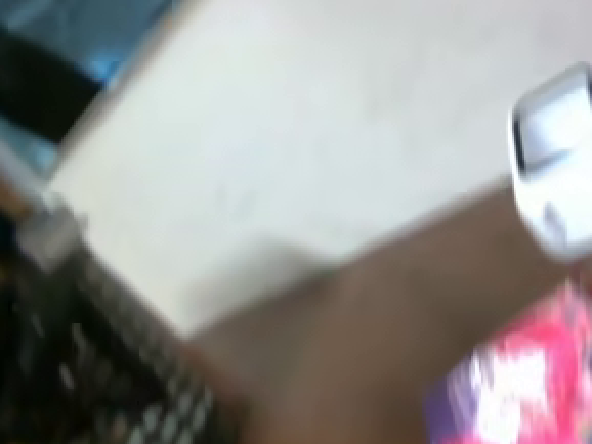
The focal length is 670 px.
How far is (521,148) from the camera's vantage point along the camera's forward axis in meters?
0.533

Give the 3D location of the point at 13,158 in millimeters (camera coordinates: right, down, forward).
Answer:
(-480, -108, 1105)

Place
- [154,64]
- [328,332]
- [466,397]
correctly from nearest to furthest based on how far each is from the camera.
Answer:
[466,397]
[328,332]
[154,64]

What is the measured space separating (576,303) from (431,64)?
33.1cm

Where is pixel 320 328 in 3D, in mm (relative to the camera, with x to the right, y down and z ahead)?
(27, 120, 753)

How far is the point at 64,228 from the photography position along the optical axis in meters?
0.358

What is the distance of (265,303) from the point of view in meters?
0.965

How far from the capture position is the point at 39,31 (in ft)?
3.494

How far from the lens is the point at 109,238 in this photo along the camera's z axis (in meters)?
1.064

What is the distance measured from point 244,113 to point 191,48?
9.6cm

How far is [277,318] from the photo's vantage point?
88.3cm

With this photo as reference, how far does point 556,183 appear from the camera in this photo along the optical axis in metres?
0.486

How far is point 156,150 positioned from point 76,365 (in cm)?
61.7

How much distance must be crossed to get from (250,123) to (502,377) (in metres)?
0.494

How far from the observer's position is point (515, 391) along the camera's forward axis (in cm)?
35.5

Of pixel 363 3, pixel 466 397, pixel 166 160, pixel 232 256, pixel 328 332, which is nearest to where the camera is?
pixel 466 397

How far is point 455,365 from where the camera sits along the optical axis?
1.694ft

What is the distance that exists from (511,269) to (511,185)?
0.477 feet

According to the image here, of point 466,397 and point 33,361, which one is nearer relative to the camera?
point 33,361

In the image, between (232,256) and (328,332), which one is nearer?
(328,332)

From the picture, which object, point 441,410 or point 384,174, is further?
point 384,174

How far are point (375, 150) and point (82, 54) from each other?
531 mm

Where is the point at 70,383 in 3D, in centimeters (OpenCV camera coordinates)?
(-10.2, 7.3, 29.4)
